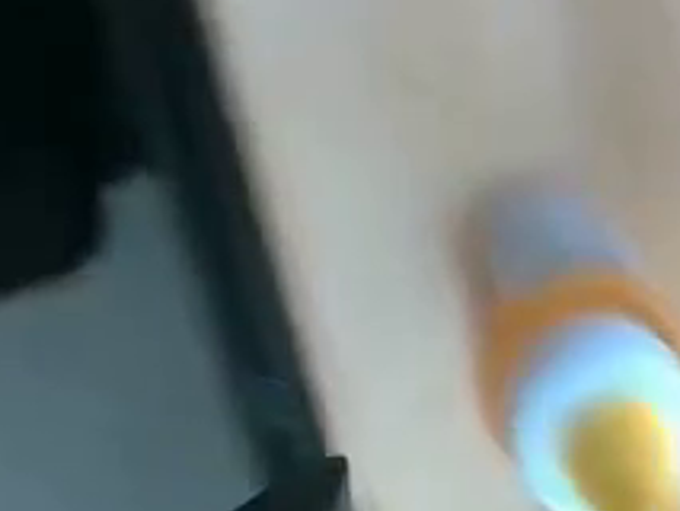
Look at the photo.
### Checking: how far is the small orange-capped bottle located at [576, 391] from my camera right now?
Estimated at 5.4 in.

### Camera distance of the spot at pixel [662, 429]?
That's 5.2 in.

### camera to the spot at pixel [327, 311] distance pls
Roughly 9.3 in.

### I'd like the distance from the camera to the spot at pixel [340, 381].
About 9.4 in.

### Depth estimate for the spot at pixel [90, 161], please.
It's about 9.4 in away.

